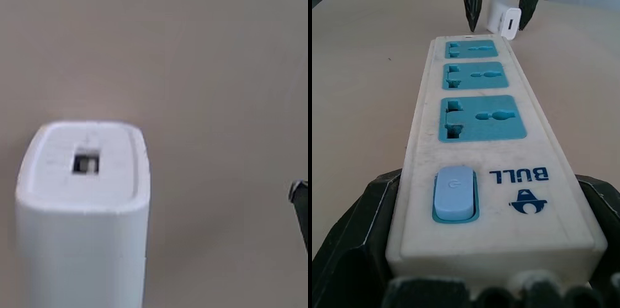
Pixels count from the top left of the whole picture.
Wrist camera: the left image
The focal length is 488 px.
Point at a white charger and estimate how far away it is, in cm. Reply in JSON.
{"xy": [83, 271], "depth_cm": 8.9}
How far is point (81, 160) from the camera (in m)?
0.103
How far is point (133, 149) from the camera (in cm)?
10.6
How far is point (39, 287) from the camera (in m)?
0.092
